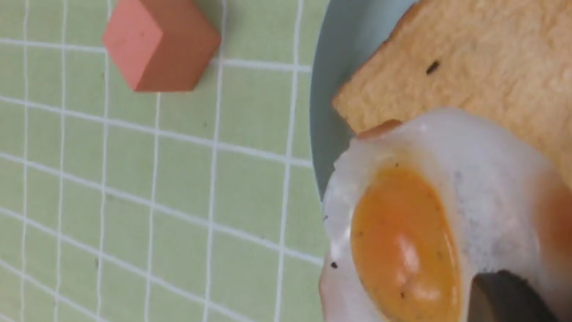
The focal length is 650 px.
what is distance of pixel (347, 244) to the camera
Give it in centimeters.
Maybe 16.7 cm.
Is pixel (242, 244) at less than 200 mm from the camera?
No.
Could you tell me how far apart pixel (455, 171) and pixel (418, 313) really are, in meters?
About 0.033 m, straight-line.
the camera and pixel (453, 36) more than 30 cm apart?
No.
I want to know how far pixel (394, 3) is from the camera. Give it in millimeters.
244 mm or so.
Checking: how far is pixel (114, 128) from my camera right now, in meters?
Estimated at 0.377 m.
